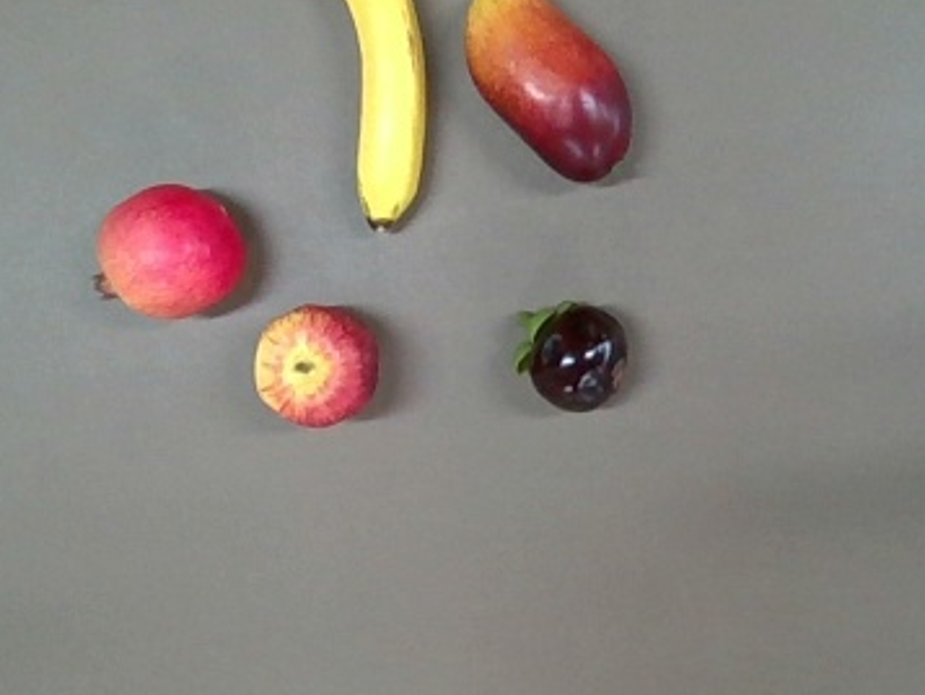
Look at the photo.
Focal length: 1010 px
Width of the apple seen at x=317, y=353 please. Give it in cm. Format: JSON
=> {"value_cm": 6.8}
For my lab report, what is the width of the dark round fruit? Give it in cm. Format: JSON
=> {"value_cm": 5.6}
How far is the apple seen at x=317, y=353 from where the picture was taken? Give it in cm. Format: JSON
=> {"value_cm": 55.9}
